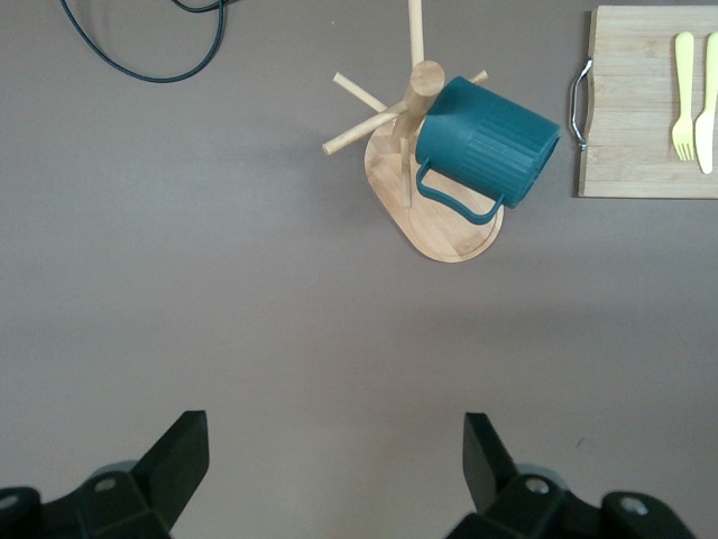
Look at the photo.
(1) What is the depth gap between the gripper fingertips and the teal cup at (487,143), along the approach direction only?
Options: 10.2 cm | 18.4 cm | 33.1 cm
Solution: 18.4 cm
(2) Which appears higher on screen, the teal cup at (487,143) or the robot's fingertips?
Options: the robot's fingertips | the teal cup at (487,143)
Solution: the teal cup at (487,143)
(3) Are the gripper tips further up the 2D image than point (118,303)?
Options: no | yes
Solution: no
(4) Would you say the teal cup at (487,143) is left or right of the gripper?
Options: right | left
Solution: right
